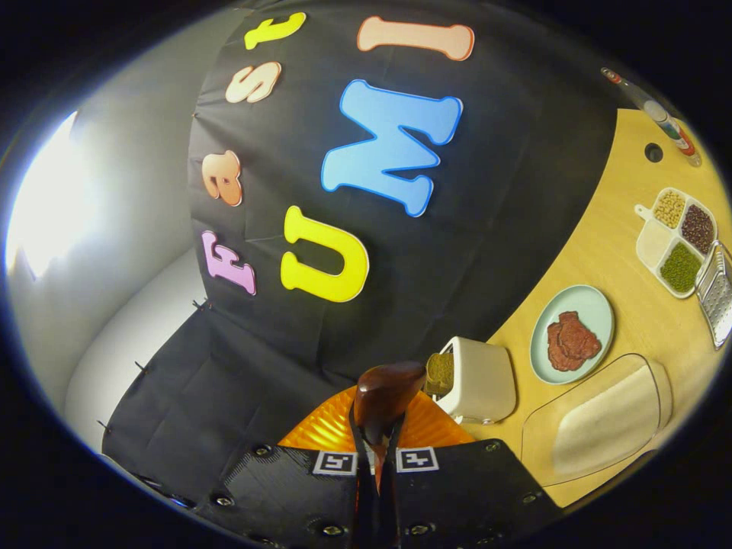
3D distance between the wooden spoon @ (383, 397) and the surface at (489, 122): 58.6 cm.
depth to the surface at (360, 368): 88.5 cm.
larger camera distance the surface at (489, 122) or the surface at (386, 215): The surface at (386, 215).
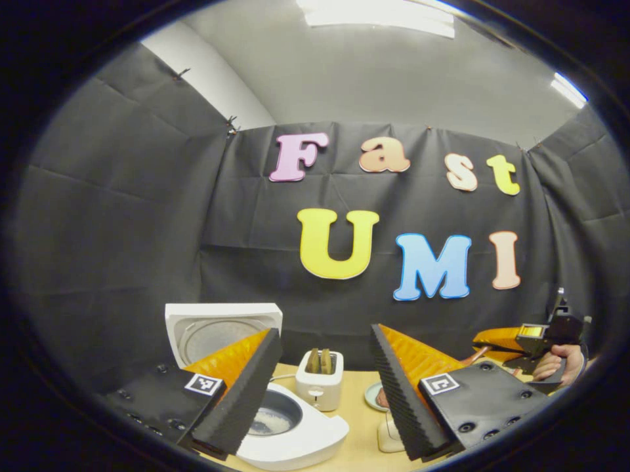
3D distance between the surface at (306, 94) and the surface at (462, 177): 207.9 cm.
depth to the surface at (292, 84): 178.5 cm.
larger camera distance the surface at (245, 176) or the surface at (462, 177): The surface at (245, 176).
